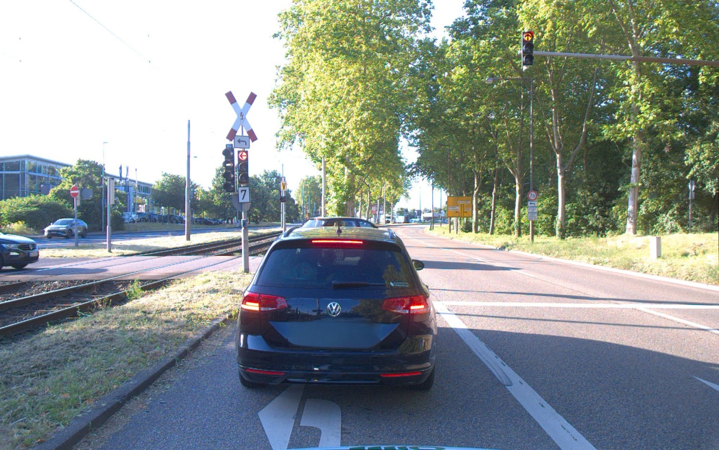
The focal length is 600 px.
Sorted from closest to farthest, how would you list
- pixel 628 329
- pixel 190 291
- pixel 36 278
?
1. pixel 628 329
2. pixel 190 291
3. pixel 36 278

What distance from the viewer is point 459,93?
47.7 m

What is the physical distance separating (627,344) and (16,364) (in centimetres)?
711

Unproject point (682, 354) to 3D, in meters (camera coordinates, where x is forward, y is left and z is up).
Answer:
(7.26, -3.81, -1.53)

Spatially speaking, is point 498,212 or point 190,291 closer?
point 190,291

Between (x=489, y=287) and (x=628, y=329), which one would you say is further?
(x=489, y=287)

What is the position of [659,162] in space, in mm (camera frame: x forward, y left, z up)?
(35384, -17192, 3293)

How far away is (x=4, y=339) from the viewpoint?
26.5 feet

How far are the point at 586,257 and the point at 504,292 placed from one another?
509 inches

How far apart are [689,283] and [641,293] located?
12.6 feet

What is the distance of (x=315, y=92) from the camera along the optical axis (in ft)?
130

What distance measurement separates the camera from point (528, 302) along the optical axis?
11.9 m

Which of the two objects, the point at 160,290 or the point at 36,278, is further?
the point at 36,278

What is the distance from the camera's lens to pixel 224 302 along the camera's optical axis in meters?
10.3

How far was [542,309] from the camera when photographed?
1091cm

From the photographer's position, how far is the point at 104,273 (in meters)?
17.2

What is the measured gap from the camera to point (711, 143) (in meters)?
28.5

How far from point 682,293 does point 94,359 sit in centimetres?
1292

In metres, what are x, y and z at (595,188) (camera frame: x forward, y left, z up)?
(50.91, -19.39, 2.61)

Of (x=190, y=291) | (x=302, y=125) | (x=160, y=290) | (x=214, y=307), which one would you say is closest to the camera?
(x=214, y=307)

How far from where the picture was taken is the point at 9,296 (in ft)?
42.9

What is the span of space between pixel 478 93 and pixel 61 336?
46.9 meters

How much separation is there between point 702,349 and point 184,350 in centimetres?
631
